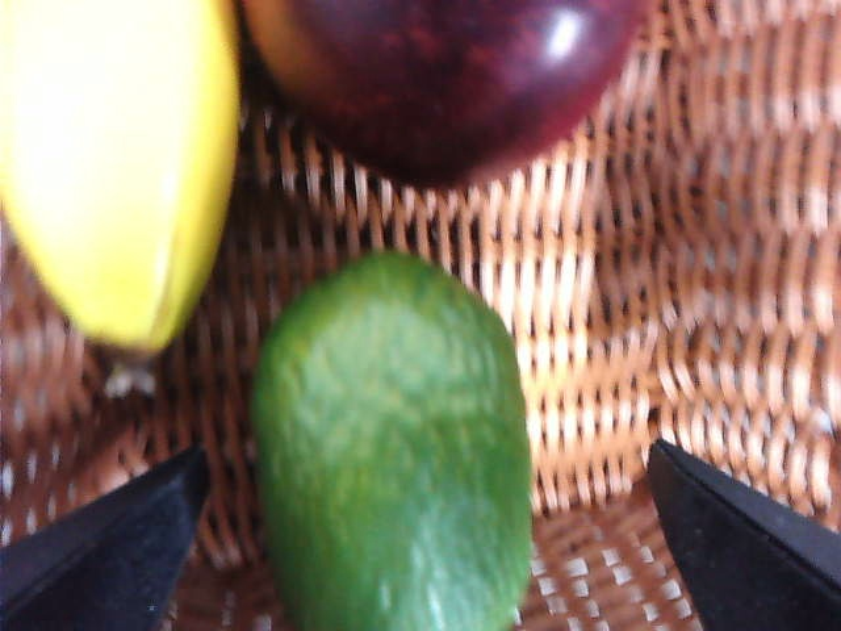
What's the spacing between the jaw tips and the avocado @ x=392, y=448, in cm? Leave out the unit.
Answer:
2.5
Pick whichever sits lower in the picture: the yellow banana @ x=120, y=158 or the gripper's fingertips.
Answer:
The gripper's fingertips.
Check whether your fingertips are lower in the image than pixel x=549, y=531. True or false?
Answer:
False.
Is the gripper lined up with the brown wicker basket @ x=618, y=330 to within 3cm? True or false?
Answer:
False.
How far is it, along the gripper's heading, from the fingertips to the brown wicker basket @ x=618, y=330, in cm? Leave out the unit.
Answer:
4.4
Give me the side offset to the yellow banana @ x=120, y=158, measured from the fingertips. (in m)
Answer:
left by 0.052
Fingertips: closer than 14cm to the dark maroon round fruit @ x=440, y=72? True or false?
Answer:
True.
